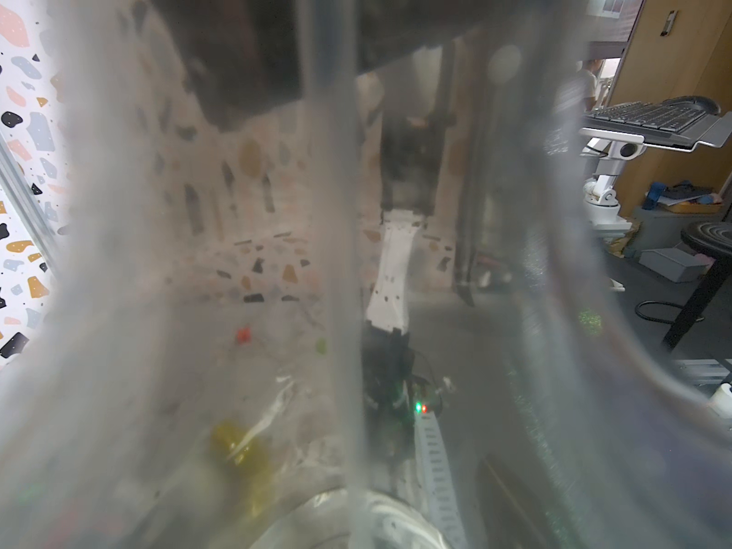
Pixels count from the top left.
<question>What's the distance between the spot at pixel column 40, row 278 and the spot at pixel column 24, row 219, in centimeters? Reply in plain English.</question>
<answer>The spot at pixel column 40, row 278 and the spot at pixel column 24, row 219 are 13.0 cm apart.</answer>
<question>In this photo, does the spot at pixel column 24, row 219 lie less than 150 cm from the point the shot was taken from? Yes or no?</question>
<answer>Yes</answer>
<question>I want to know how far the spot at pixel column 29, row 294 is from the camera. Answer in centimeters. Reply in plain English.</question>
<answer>The camera sees the spot at pixel column 29, row 294 at a depth of 66.6 cm.</answer>
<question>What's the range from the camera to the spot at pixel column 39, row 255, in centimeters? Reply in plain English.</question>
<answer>The estimated depth of the spot at pixel column 39, row 255 from the camera is 69.0 cm.</answer>
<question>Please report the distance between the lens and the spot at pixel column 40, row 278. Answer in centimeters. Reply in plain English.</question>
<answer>From the lens, the spot at pixel column 40, row 278 is about 68.9 cm away.</answer>
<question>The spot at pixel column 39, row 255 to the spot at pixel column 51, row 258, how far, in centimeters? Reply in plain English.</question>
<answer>The Euclidean distance from the spot at pixel column 39, row 255 to the spot at pixel column 51, row 258 measures 2.4 cm.</answer>
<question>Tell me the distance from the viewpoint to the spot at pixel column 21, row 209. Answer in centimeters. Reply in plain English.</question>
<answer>The distance between the lens and the spot at pixel column 21, row 209 is 64.6 cm.</answer>
